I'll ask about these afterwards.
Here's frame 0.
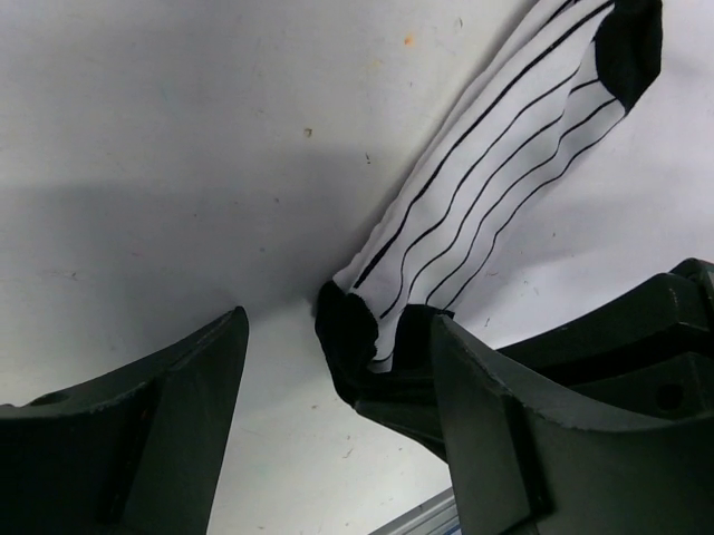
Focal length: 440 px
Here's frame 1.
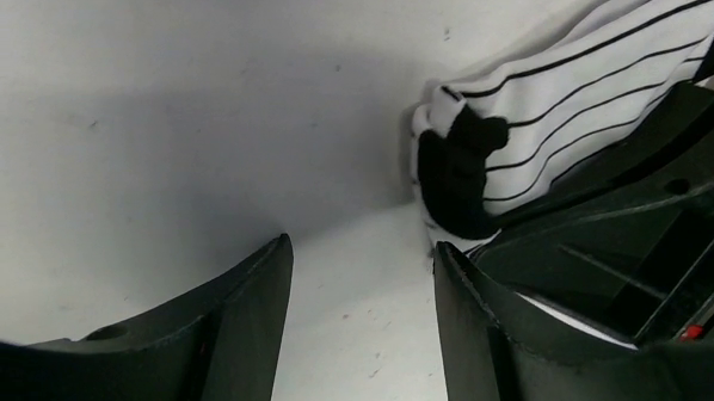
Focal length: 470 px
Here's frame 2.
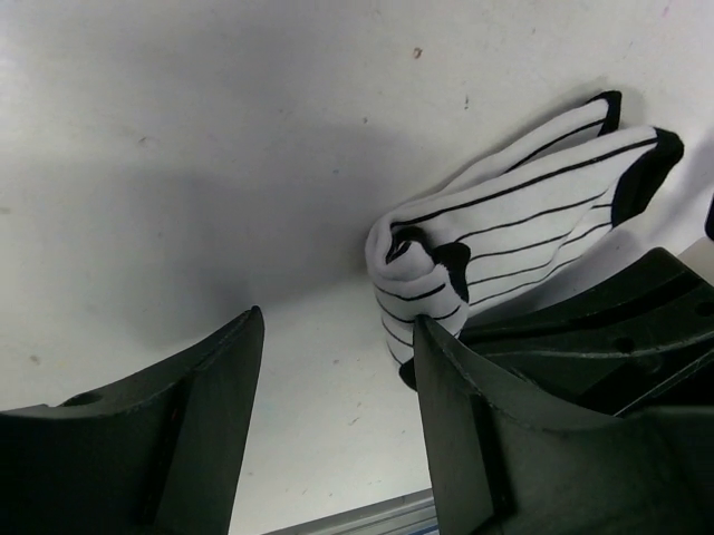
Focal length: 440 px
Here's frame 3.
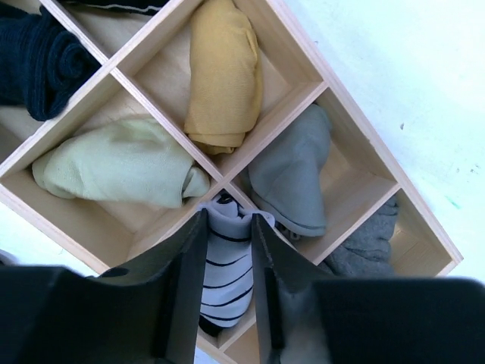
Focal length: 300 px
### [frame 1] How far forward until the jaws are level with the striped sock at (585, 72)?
~2.2 inches

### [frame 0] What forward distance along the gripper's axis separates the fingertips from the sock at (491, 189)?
~2.5 inches

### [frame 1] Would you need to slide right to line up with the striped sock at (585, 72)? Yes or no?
yes

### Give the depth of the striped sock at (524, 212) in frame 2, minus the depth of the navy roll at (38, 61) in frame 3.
1.3 inches

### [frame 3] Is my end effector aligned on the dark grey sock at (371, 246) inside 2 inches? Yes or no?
no

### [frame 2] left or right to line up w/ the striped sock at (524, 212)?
right

